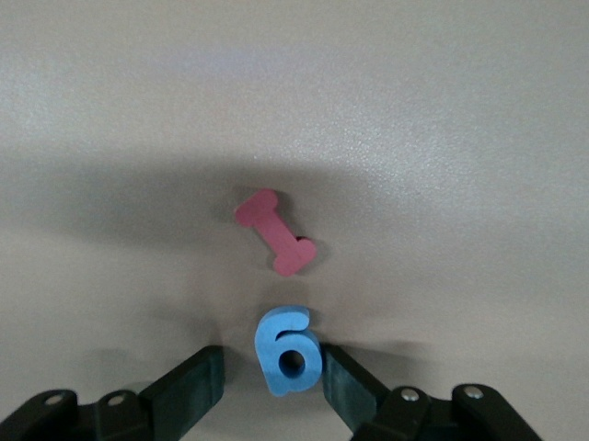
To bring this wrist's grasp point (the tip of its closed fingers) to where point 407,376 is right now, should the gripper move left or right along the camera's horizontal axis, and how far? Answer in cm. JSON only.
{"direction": "right", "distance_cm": 5.6}

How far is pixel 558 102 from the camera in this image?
0.131 m

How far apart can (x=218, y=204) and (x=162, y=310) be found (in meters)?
0.048

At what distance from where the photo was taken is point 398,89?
130mm

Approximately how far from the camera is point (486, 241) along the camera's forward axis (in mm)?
137

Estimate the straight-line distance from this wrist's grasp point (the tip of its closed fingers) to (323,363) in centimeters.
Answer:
3.2

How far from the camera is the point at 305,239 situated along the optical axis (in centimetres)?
13.0

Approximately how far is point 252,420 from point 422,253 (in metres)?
0.097

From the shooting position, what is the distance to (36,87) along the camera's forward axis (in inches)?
5.13

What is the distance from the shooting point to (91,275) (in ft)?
0.455

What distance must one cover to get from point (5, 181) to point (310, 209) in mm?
116

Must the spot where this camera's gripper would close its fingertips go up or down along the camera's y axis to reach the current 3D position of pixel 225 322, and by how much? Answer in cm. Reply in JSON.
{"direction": "up", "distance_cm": 2.0}

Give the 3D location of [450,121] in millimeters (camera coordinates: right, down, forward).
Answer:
(57, -37, 132)

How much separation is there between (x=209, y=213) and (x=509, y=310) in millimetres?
124

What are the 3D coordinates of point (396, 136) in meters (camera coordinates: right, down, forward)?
(0.037, -0.032, 0.132)

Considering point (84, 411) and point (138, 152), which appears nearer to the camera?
point (84, 411)

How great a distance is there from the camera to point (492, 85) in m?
0.130

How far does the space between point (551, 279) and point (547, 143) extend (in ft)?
0.174

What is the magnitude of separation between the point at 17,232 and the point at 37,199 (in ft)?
0.051

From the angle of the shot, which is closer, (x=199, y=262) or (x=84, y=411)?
(x=84, y=411)

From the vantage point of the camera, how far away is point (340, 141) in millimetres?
133

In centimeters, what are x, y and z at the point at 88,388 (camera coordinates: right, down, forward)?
(-8.5, 6.8, 14.4)

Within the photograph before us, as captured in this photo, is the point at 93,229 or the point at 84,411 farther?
the point at 93,229

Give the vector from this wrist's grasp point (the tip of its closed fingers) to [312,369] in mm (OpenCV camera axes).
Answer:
(17, -5, -33)

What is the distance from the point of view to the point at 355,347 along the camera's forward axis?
0.467 feet
